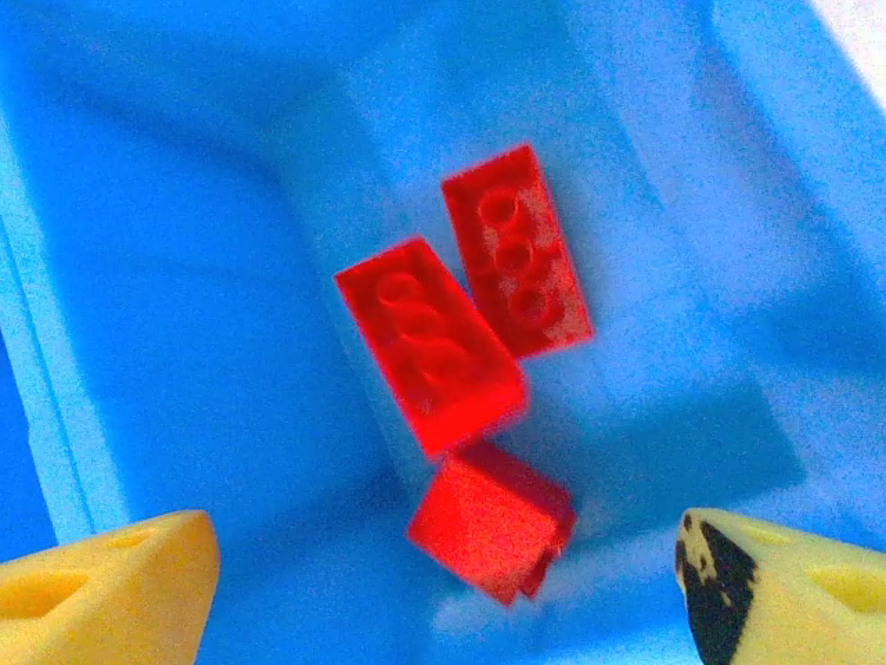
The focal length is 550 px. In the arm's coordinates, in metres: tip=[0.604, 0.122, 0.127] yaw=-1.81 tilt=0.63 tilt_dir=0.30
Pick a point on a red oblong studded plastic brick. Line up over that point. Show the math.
Red oblong studded plastic brick: at (457, 381)
Spot straight below the gripper: (546, 456)
Error right in the image ≈ -0.020 m
Error up in the image ≈ 0.026 m
Image right, in the arm's axes = (cos(yaw), sin(yaw)) = (cos(-1.81), sin(-1.81)) = (-0.237, -0.972)
Image up, in the arm's axes = (-sin(yaw), cos(yaw)) = (0.972, -0.237)
Move = error right × image right + error up × image up = -0.020 × (-0.237, -0.972) + 0.026 × (0.972, -0.237) = (0.030, 0.013) m
New position = tip + move = (0.604, 0.122) + (0.030, 0.013) = (0.634, 0.135) m
Distance to move = √(0.030² + 0.013²) = 0.033 m
Lined up before the move (within 0.02 m)? 0.033 ≥ 0.02, so no
